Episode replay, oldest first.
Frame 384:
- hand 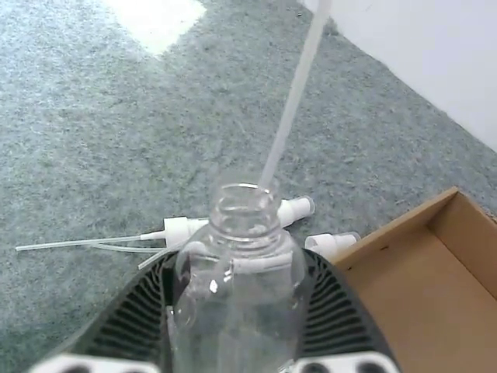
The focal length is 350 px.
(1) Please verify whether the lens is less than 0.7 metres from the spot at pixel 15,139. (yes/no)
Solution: yes
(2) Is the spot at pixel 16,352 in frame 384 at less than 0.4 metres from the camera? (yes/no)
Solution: yes
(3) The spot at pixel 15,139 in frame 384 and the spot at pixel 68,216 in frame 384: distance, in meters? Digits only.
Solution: 0.086
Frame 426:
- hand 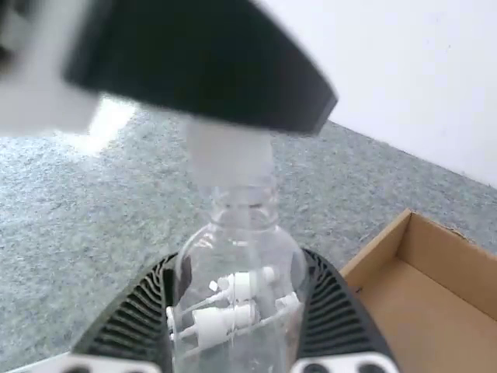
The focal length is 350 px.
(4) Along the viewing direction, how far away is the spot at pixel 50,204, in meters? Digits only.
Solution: 0.324
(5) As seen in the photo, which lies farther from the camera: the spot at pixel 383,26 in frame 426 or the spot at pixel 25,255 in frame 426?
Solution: spot at pixel 383,26 in frame 426
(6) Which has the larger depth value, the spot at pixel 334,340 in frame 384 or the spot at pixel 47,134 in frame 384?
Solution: spot at pixel 47,134 in frame 384
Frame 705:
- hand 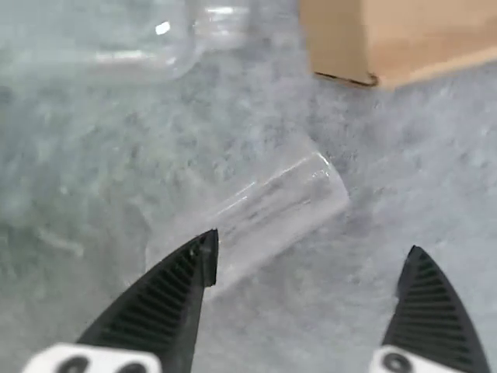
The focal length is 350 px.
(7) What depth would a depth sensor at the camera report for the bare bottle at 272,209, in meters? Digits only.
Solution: 0.194
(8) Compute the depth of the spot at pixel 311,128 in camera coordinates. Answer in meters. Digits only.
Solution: 0.183
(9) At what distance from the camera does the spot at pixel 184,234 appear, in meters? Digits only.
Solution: 0.185
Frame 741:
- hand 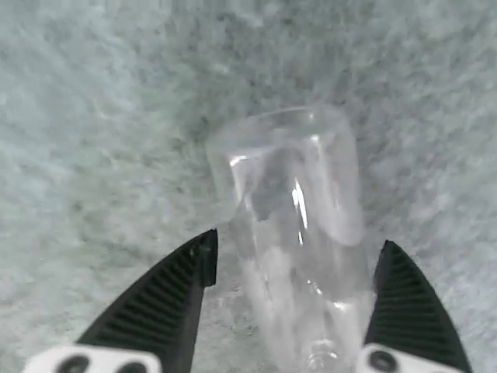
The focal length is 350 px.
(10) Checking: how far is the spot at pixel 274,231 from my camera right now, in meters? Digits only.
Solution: 0.131
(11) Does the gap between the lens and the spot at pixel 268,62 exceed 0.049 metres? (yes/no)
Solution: yes
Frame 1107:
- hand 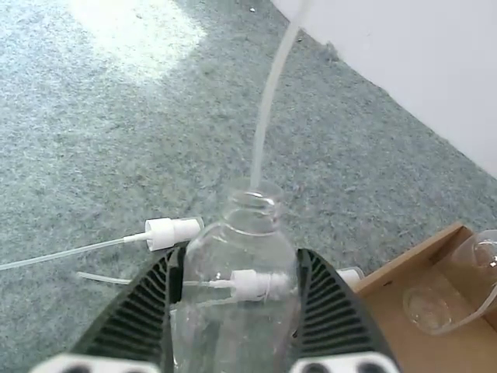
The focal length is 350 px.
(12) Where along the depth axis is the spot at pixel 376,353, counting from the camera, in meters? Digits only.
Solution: 0.078
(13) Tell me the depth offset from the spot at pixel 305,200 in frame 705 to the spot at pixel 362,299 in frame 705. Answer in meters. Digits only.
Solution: 0.040
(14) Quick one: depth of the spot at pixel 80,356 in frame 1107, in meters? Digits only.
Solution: 0.072
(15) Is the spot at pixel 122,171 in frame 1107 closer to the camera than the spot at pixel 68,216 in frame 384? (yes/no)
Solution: no
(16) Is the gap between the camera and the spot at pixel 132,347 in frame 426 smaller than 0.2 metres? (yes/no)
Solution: yes
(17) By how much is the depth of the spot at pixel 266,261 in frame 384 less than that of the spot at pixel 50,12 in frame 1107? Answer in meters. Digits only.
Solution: 0.291
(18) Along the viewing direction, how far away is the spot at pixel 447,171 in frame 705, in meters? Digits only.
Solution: 0.219
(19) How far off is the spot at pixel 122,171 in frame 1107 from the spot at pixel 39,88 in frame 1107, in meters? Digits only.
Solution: 0.127
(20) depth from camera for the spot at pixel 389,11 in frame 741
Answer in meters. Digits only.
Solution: 0.109
